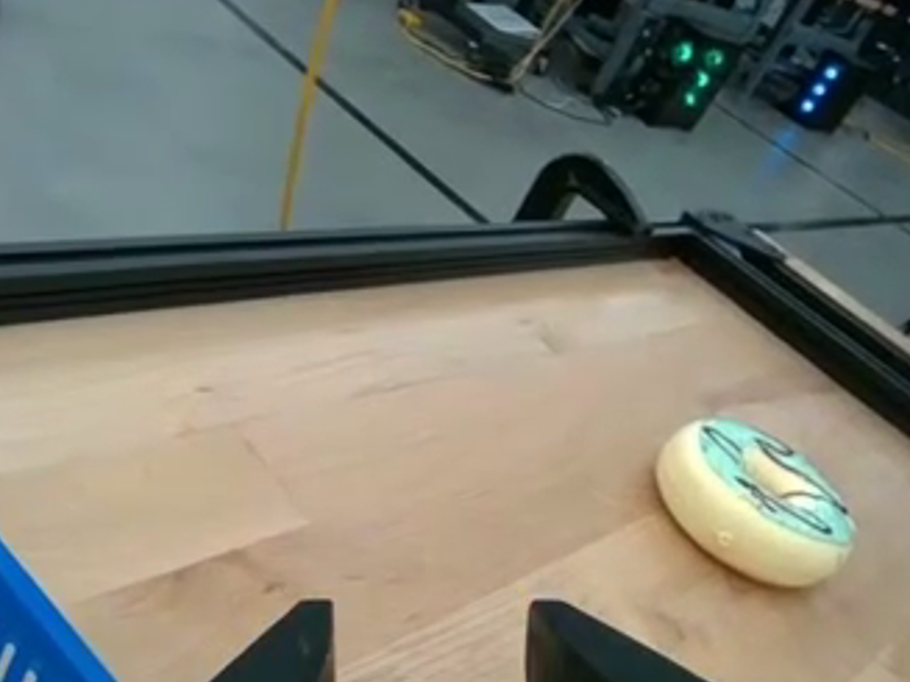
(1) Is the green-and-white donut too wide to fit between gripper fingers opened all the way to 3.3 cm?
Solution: yes
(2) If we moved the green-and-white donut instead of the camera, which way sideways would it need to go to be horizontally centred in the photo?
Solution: left
